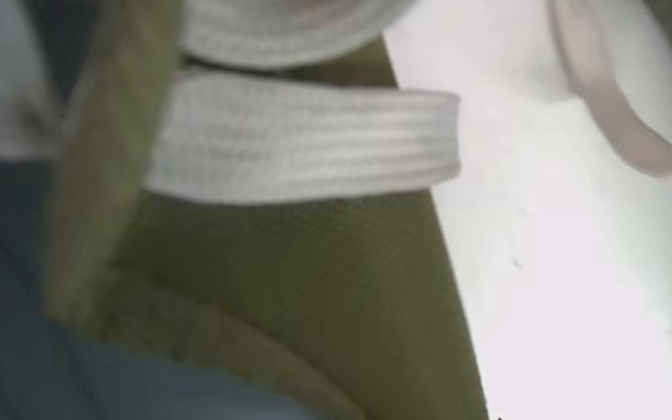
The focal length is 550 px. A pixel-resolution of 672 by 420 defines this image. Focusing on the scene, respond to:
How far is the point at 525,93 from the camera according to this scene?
0.409 ft

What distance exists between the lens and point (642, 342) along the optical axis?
14.0 centimetres

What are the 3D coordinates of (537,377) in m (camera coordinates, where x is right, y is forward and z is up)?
(0.051, 0.137, -0.039)

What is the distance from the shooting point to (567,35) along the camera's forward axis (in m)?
0.12

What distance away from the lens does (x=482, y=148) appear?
0.412ft

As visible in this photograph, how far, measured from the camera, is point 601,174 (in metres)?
0.13

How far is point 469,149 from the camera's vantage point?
0.411ft

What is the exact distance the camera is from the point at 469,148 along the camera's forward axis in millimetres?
125

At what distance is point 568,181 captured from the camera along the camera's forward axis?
0.427 ft

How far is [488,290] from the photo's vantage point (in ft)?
0.43
